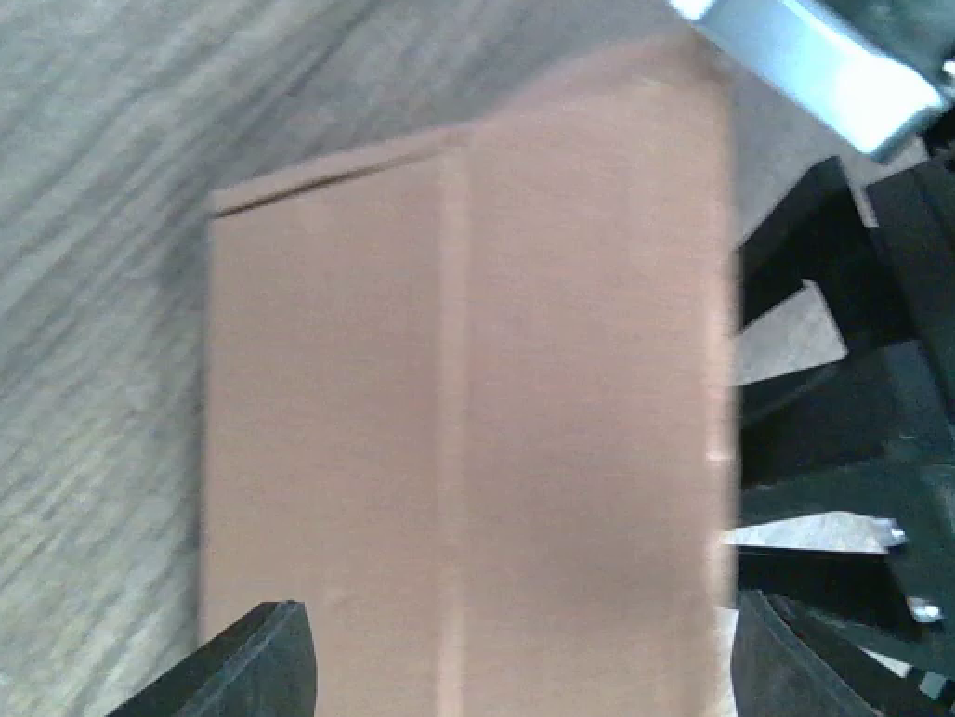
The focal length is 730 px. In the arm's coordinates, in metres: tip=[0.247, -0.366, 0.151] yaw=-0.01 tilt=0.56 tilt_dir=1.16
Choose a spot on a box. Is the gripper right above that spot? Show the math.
Box: pixel (569, 240)
Where the gripper would land: (419, 518)
Gap right in the picture ≈ 0.011 m
Gap up in the picture ≈ 0.057 m
Picture right, in the arm's axes = (cos(yaw), sin(yaw)) = (cos(-0.01), sin(-0.01)) = (1.000, -0.010)
Picture up, in the arm's axes = (-sin(yaw), cos(yaw)) = (0.010, 1.000)
Move = gap right · picture right + gap up · picture up = 0.011 · (1.000, -0.010) + 0.057 · (0.010, 1.000) = (0.012, 0.057) m
Goal = tip + move = (0.247, -0.366) + (0.012, 0.057) = (0.259, -0.309) m
Length of the move = √(0.012² + 0.057²) = 0.058 m
Lined up (within 0.02 m)? 0.058 ≥ 0.02, so no
